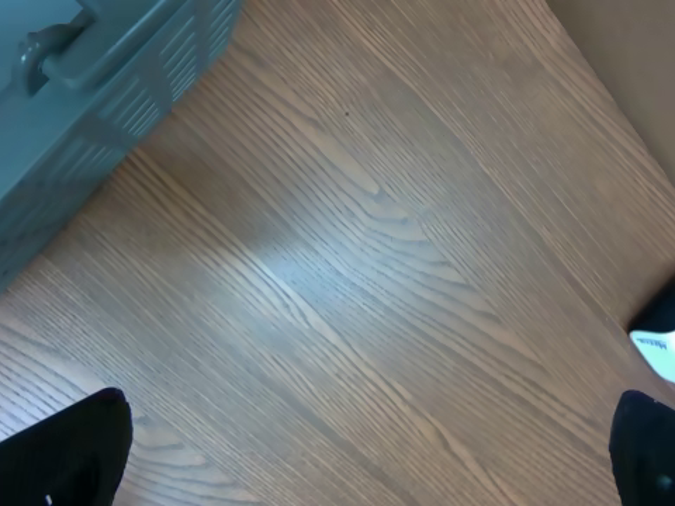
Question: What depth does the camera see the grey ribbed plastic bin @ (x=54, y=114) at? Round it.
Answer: Around 12 centimetres.

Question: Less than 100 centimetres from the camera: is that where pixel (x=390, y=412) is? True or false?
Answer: True.

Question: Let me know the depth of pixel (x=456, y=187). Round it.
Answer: Close to 44 centimetres.

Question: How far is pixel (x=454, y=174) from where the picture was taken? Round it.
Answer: 44 centimetres from the camera.

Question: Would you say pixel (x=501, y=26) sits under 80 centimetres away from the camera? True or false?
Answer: True.

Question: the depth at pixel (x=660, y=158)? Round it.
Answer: 48 centimetres or so.

